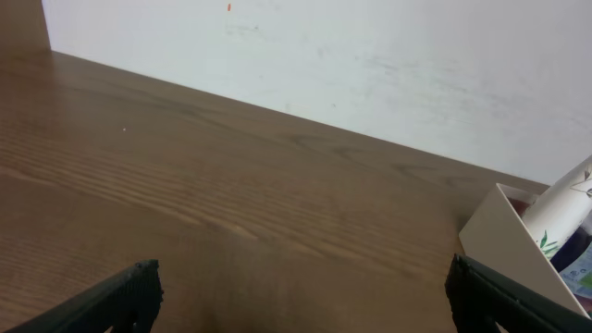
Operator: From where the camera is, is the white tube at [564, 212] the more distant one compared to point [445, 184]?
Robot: no
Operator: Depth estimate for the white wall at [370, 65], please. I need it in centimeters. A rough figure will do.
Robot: The depth is 56 cm.
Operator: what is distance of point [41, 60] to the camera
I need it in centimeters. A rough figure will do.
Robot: Estimated at 57 cm.
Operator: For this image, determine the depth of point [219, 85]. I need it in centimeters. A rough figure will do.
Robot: Estimated at 61 cm.
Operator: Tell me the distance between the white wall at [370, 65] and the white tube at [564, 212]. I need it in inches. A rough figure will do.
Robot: Around 15 in.
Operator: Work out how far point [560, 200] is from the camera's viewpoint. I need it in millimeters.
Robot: Roughly 280 mm from the viewpoint.
